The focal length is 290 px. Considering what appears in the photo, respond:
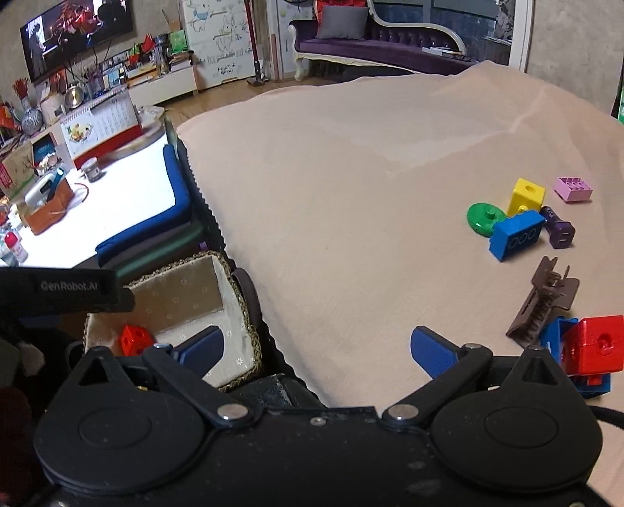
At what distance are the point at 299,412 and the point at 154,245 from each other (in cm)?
54.1

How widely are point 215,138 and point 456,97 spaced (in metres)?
0.584

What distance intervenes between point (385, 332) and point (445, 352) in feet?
0.436

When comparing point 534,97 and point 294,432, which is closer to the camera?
point 294,432

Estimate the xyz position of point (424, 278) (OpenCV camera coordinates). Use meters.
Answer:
(0.091, 0.019, 0.245)

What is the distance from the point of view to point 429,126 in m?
0.459

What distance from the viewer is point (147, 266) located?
19.35 inches

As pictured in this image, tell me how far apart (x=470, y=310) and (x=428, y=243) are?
8.0 cm

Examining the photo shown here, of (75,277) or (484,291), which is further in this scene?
(484,291)

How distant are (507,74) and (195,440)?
35.16 inches

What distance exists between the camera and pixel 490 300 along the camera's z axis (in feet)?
0.713

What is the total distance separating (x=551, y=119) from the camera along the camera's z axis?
1.365 feet

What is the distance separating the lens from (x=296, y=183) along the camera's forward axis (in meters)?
0.366

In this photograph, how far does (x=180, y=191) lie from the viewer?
52.8cm

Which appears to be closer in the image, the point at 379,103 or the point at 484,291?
the point at 484,291

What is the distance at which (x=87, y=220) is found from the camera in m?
0.509

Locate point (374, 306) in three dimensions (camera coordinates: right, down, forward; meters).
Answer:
(0.046, 0.041, 0.241)

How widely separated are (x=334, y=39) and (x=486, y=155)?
1.977 m

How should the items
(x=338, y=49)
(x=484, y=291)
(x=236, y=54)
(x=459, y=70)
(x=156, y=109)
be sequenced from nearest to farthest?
(x=484, y=291) < (x=156, y=109) < (x=459, y=70) < (x=338, y=49) < (x=236, y=54)

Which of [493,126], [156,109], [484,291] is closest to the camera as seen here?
[484,291]

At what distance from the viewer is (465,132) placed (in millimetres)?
436

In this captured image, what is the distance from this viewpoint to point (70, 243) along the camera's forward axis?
0.458 meters

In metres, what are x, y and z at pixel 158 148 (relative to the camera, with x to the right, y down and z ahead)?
(-0.478, -0.323, 0.722)
